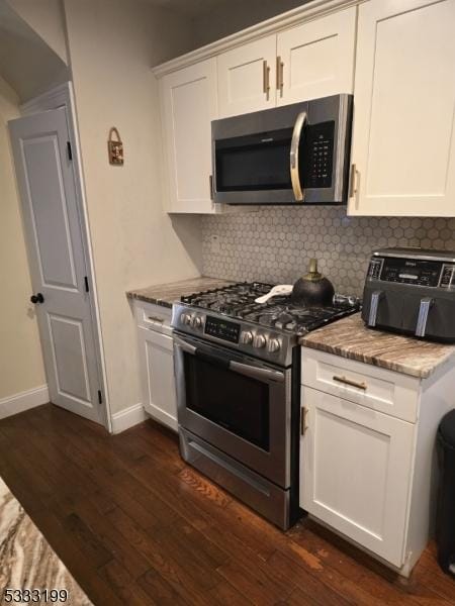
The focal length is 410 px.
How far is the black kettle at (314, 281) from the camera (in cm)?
202.7
